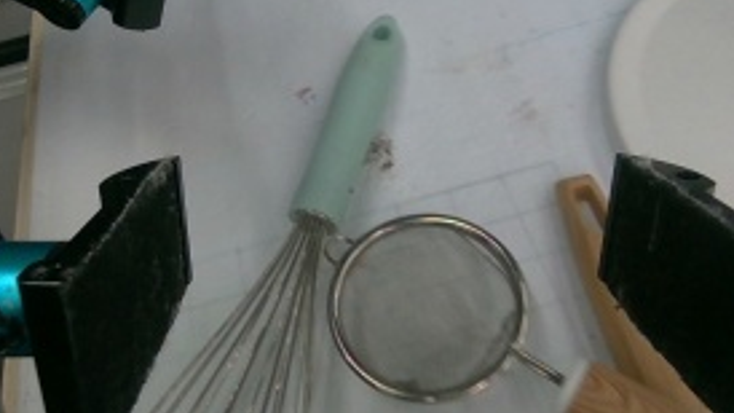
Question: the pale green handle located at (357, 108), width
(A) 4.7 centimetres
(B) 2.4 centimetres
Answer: B

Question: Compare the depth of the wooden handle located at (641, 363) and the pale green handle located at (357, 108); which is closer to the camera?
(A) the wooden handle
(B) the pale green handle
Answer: A

